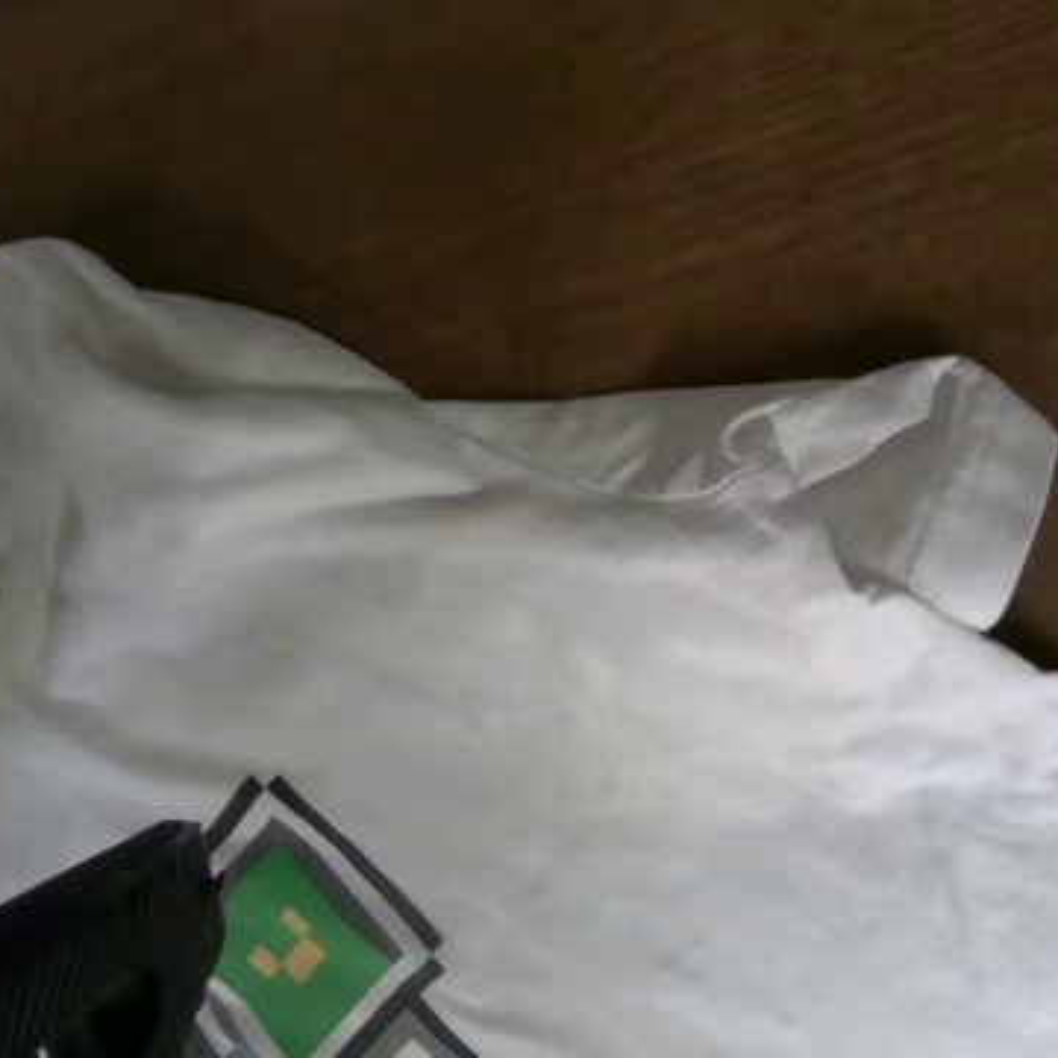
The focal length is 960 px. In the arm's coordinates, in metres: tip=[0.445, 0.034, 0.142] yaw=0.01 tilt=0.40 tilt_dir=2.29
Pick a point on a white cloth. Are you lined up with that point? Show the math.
White cloth: at (574, 627)
Spot straight below the gripper: (823, 591)
Gap right in the image ≈ -0.066 m
Gap up in the image ≈ -0.013 m
Image right, in the arm's axes = (cos(yaw), sin(yaw)) = (cos(0.01), sin(0.01)) = (1.000, 0.010)
Image up, in the arm's axes = (-sin(yaw), cos(yaw)) = (-0.010, 1.000)
Move = gap right × image right + gap up × image up = -0.066 × (1.000, 0.010) + (-0.013) × (-0.010, 1.000) = (-0.066, -0.014) m
New position = tip + move = (0.445, 0.034) + (-0.066, -0.014) = (0.379, 0.020) m
Length of the move = √((-0.066)² + (-0.014)²) = 0.067 m
Lined up (within 0.02 m)? 0.067 ≥ 0.02, so no
